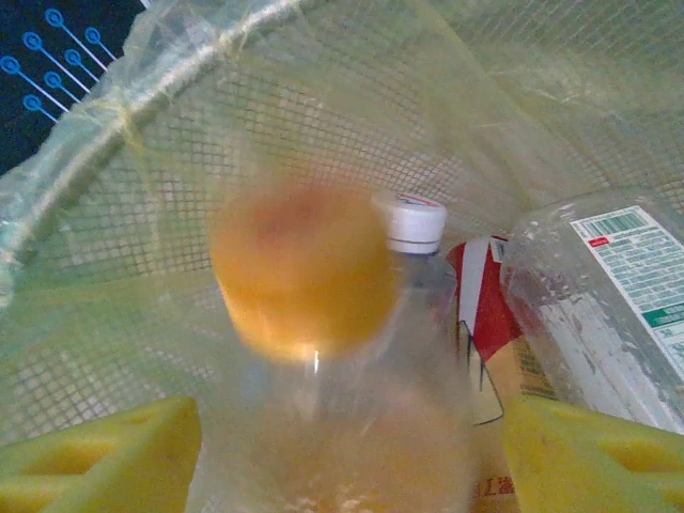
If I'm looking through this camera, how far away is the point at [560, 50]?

By my estimate, the point at [560, 50] is 11.7 cm from the camera.

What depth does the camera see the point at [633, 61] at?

The distance from the camera to the point at [633, 61] is 11.2 cm.

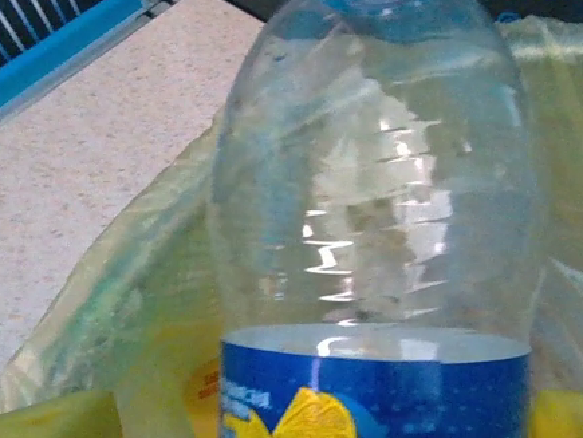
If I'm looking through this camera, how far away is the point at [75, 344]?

By my estimate, the point at [75, 344] is 10.0 cm from the camera.

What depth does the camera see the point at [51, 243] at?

The distance from the camera to the point at [51, 243] is 44.1 cm.

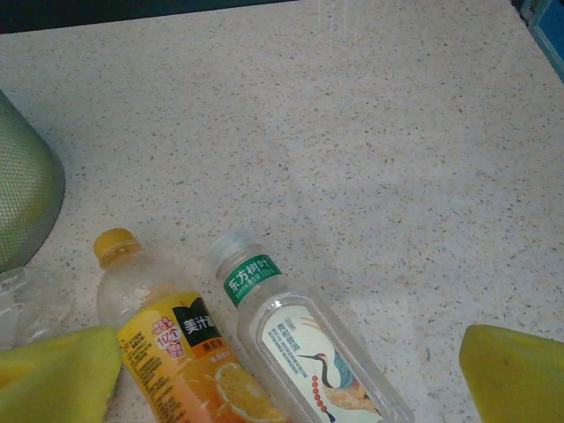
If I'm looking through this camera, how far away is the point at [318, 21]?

By my estimate, the point at [318, 21] is 43.4 cm from the camera.

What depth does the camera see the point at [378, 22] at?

The distance from the camera to the point at [378, 22] is 42.5 cm.

